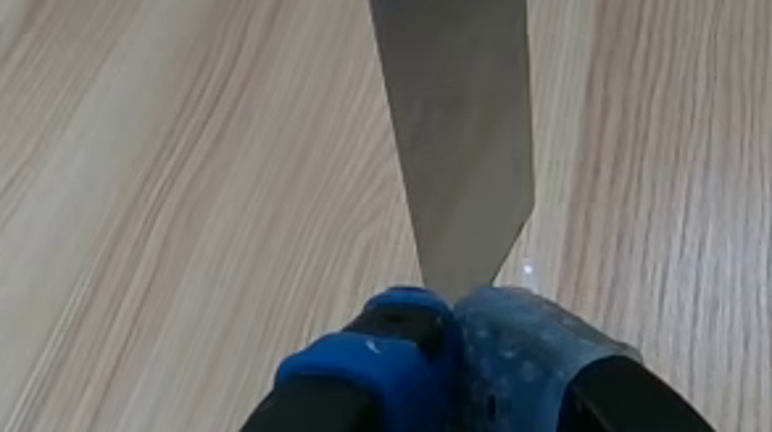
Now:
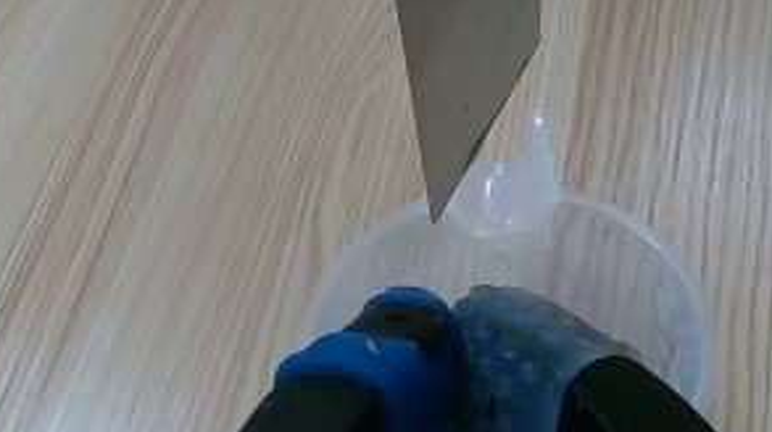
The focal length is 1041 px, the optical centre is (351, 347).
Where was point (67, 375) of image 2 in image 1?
out of view
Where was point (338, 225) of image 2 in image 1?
hidden
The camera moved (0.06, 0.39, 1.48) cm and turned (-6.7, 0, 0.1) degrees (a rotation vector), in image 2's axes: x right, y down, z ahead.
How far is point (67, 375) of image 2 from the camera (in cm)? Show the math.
In image 1: out of view, so can't triangulate
Depth by eye ≈ 35.7 cm
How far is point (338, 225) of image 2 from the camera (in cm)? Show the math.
In image 1: hidden, so can't triangulate
Depth by eye ≈ 37.4 cm
